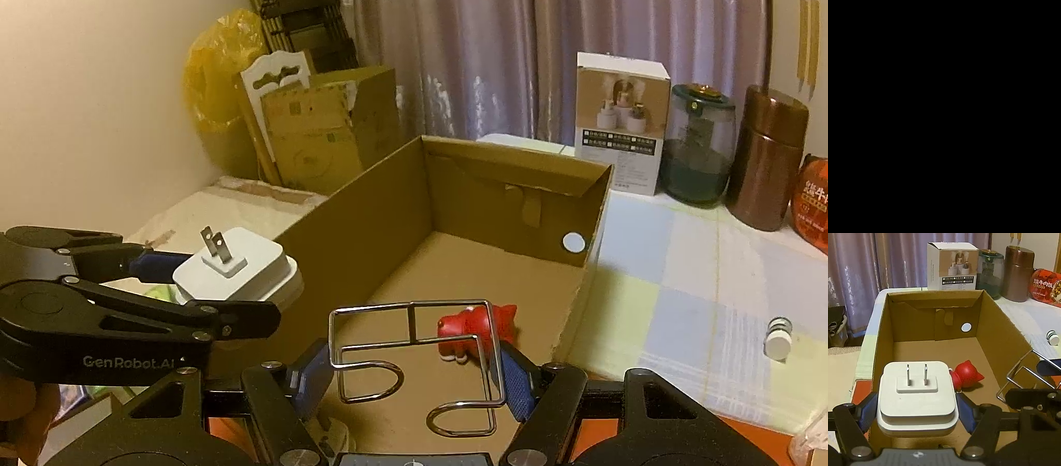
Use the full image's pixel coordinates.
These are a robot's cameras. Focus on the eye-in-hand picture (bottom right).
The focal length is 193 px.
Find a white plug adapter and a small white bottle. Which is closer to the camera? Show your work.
White plug adapter: at (917, 397), depth ≈ 13.0 cm
Small white bottle: at (1053, 337), depth ≈ 42.7 cm
Compare the depths: 13.0 < 42.7
Closer: white plug adapter
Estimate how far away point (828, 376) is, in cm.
75.5
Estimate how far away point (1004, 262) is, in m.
0.59
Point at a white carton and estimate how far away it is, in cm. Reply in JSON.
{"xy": [952, 267], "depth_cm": 53.9}
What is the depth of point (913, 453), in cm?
5.9
